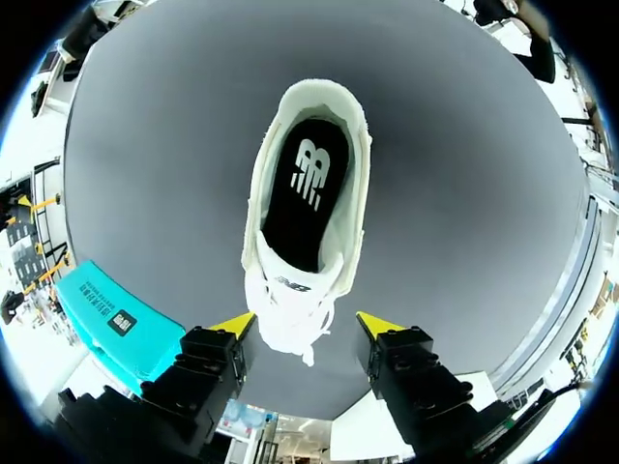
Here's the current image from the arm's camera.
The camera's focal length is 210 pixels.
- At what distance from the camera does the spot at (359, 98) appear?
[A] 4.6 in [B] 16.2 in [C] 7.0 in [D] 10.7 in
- [C] 7.0 in
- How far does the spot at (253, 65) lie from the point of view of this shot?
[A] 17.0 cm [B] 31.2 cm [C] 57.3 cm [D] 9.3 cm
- [A] 17.0 cm
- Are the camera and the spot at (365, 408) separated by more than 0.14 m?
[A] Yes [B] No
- [A] Yes
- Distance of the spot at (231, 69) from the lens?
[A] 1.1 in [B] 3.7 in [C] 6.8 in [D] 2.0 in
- [C] 6.8 in
